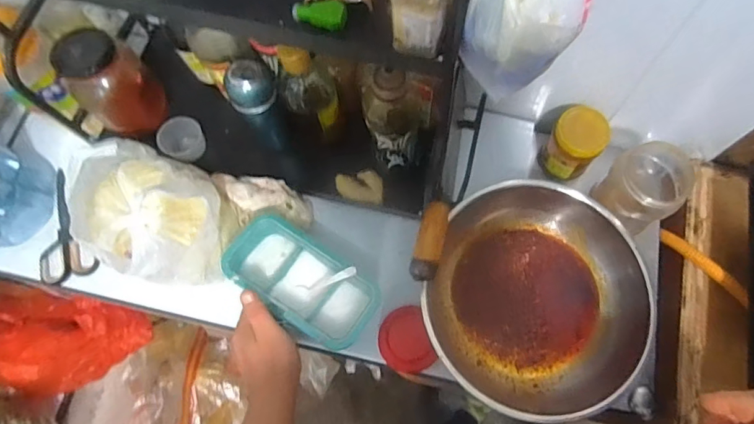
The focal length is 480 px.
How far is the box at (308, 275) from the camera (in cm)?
60.3
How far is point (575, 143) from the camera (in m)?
0.657
